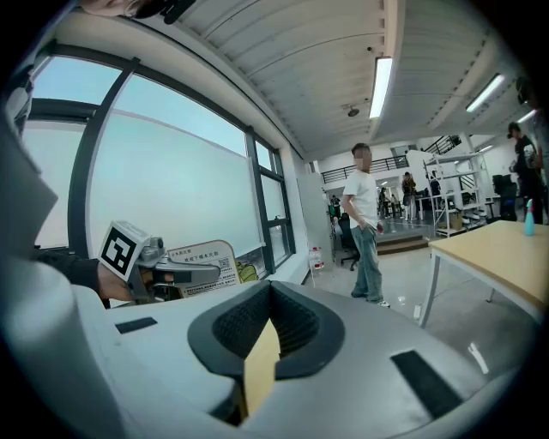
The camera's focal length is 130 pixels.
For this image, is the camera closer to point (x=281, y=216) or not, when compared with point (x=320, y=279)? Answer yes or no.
no
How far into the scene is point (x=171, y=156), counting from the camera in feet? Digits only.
3
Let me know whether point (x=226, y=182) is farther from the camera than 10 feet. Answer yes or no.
no
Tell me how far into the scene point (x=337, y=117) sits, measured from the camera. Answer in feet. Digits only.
6
